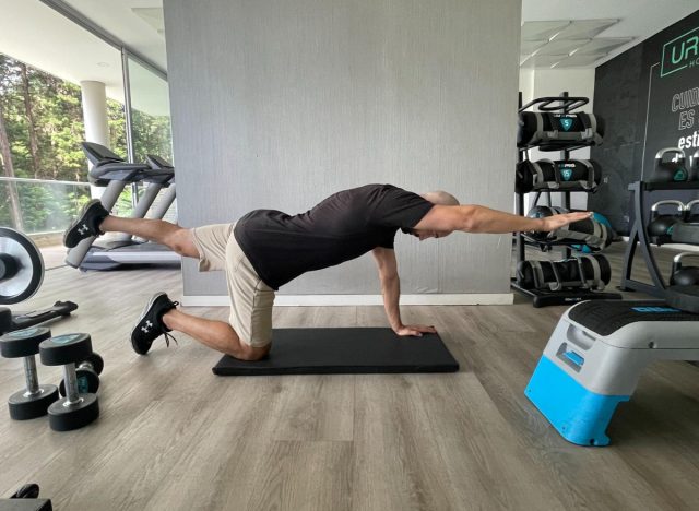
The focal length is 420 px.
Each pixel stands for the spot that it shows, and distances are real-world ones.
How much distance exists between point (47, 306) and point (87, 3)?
3578 millimetres

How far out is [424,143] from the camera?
3006mm

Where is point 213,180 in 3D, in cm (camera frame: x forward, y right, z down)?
(305, -98, -54)

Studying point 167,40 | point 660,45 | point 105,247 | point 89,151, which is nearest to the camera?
point 167,40

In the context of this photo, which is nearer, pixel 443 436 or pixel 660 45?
pixel 443 436

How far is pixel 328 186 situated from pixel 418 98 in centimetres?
88

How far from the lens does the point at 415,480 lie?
117 centimetres

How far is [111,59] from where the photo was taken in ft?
20.5

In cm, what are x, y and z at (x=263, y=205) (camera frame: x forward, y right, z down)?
(307, -62, -36)

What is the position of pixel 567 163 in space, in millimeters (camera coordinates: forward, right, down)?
(3211, 1658, -702)

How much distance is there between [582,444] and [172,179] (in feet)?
14.9

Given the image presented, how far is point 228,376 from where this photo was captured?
188 cm

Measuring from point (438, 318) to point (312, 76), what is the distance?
1.87 meters

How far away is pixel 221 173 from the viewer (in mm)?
3045

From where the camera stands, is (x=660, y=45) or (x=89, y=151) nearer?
(x=89, y=151)

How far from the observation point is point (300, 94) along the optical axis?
2969mm

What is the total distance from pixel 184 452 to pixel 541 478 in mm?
1062

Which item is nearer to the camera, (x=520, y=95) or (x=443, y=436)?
(x=443, y=436)

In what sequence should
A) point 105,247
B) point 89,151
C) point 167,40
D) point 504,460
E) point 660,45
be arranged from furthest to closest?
1. point 660,45
2. point 105,247
3. point 89,151
4. point 167,40
5. point 504,460

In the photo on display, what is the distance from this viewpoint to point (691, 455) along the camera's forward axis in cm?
128

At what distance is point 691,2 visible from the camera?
17.0 feet

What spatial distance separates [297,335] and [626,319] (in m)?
1.54

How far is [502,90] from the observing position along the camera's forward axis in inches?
116
